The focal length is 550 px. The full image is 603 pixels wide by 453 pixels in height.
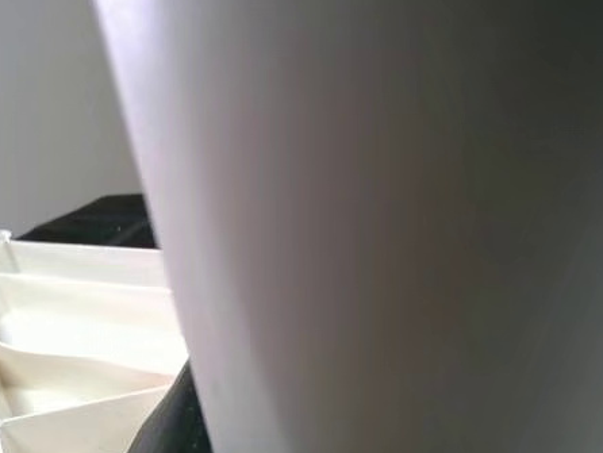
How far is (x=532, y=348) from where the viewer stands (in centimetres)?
4.9

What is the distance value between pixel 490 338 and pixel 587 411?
0.015 m

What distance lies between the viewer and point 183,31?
0.159 feet

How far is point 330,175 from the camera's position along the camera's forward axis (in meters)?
0.047

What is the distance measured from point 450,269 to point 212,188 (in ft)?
0.076

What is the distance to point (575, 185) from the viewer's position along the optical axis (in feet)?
0.145

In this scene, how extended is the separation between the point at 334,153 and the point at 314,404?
1.02 inches

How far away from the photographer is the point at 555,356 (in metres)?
0.050

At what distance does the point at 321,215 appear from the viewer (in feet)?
0.157

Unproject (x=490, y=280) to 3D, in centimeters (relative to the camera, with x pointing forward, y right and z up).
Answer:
(4.7, 1.7, -0.5)

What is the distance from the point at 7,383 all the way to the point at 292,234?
30.1 cm

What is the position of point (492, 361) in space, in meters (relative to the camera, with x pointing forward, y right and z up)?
(0.050, 0.018, -0.013)

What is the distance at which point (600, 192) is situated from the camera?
0.146 ft

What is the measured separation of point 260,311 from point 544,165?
0.029m

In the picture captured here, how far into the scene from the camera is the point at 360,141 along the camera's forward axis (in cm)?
4.5

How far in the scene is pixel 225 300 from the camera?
2.21 inches

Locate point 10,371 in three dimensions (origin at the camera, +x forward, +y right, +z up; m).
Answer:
(0.296, -0.154, -0.077)
